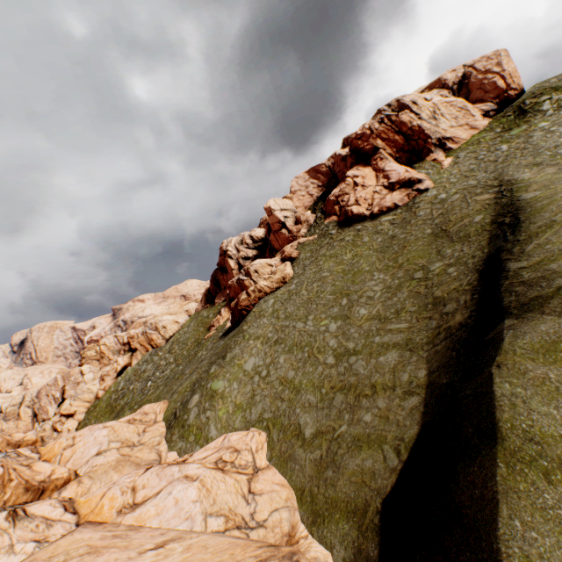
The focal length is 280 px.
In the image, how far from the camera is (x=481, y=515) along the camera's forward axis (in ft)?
23.9

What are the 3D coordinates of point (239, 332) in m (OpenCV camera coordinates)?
(-4.83, 5.95, 32.53)

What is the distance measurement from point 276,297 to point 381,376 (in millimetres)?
18854

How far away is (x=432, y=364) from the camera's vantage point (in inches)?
625

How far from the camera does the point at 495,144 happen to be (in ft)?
112

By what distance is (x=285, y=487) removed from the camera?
622 inches

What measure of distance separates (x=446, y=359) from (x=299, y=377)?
11600 mm

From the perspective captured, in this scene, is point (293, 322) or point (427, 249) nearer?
point (427, 249)

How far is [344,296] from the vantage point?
28250 mm

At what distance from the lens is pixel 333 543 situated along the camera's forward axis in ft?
39.8

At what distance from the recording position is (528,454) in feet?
24.5

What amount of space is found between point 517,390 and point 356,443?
925 cm

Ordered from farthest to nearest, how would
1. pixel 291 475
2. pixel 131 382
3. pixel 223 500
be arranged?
pixel 131 382 > pixel 291 475 > pixel 223 500

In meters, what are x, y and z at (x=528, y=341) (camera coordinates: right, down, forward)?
(8.78, 2.14, 9.98)

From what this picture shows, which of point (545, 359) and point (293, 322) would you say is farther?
point (293, 322)

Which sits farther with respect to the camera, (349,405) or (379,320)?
(379,320)

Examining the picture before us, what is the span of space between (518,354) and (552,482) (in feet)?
12.7

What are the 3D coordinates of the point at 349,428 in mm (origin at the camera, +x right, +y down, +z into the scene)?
(4032, 8655, 16438)

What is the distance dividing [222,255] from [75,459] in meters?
42.2

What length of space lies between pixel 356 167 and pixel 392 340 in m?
33.0

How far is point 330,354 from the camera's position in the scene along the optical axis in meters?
23.1

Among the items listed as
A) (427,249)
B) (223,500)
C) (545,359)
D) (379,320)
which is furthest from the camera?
(427,249)

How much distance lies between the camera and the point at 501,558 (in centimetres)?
638
